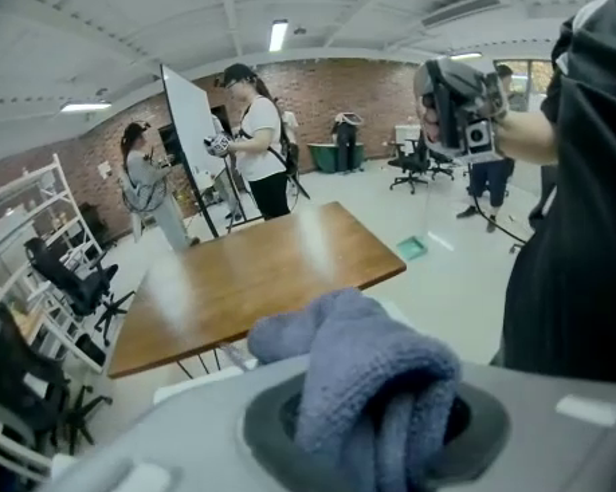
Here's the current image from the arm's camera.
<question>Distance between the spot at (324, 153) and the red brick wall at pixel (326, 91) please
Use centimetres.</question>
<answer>around 138.4 centimetres</answer>
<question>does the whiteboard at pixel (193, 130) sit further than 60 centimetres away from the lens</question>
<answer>yep</answer>
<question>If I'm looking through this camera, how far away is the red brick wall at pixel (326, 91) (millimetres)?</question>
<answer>around 3548 millimetres</answer>
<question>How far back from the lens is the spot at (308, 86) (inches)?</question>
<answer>around 136.5 inches</answer>
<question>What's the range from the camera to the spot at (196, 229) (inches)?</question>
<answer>around 121.1 inches</answer>
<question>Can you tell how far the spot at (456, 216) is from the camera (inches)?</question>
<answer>around 70.8 inches</answer>
